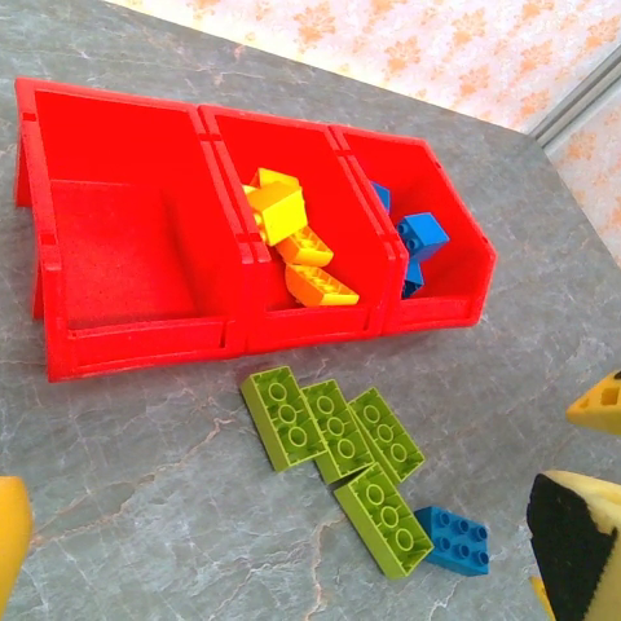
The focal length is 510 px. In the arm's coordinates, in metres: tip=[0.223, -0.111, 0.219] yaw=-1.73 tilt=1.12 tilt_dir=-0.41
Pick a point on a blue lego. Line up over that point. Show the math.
Blue lego: pixel (461, 540)
Going straight down, the gripper lands at: (85, 603)
Gap right in the image ≈ 0.235 m
Gap up in the image ≈ 0.045 m
Image right, in the arm's axes = (cos(yaw), sin(yaw)) = (cos(-1.73), sin(-1.73)) = (-0.159, -0.987)
Image up, in the arm's axes = (-sin(yaw), cos(yaw)) = (0.987, -0.159)
Move = gap right × image right + gap up × image up = 0.235 × (-0.159, -0.987) + 0.045 × (0.987, -0.159) = (0.007, -0.239) m
New position = tip + move = (0.223, -0.111) + (0.007, -0.239) = (0.230, -0.350) m
Distance to move = √(0.007² + (-0.239)²) = 0.239 m
Lined up to begin with (within 0.02 m)? 0.239 ≥ 0.02, so no
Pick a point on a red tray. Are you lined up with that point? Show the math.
Red tray: pixel (155, 272)
Going straight down, the gripper lands at: (85, 603)
Gap right in the image ≈ 0.008 m
Gap up in the image ≈ 0.211 m
Image right, in the arm's axes = (cos(yaw), sin(yaw)) = (cos(-1.73), sin(-1.73)) = (-0.159, -0.987)
Image up, in the arm's axes = (-sin(yaw), cos(yaw)) = (0.987, -0.159)
Move = gap right × image right + gap up × image up = 0.008 × (-0.159, -0.987) + 0.211 × (0.987, -0.159) = (0.207, -0.041) m
New position = tip + move = (0.223, -0.111) + (0.207, -0.041) = (0.430, -0.152) m
Distance to move = √(0.207² + (-0.041)²) = 0.211 m
Lined up (within 0.02 m)? 0.211 ≥ 0.02, so no
